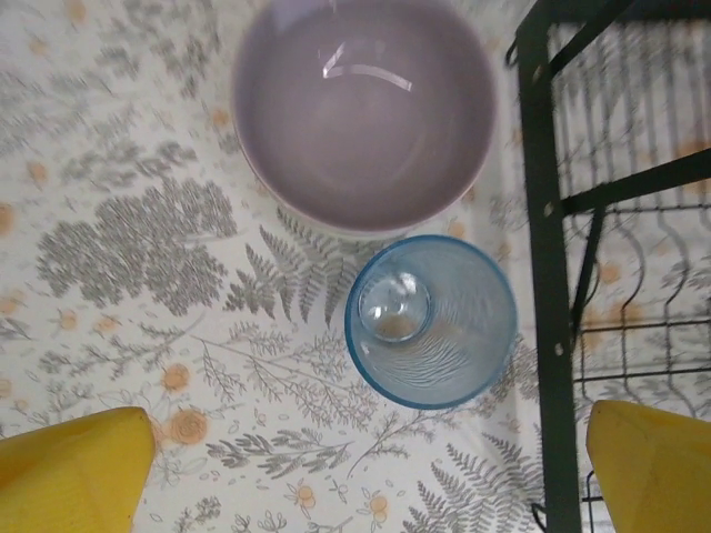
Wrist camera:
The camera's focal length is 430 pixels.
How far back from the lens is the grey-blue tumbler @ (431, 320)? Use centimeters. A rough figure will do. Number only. 34
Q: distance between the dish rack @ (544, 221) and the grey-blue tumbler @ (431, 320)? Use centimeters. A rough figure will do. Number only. 11
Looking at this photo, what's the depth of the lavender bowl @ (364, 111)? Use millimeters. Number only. 313
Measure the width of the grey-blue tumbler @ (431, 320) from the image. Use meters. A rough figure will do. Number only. 0.08
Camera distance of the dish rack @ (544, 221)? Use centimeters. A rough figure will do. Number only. 30
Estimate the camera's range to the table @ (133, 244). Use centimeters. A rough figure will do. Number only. 34
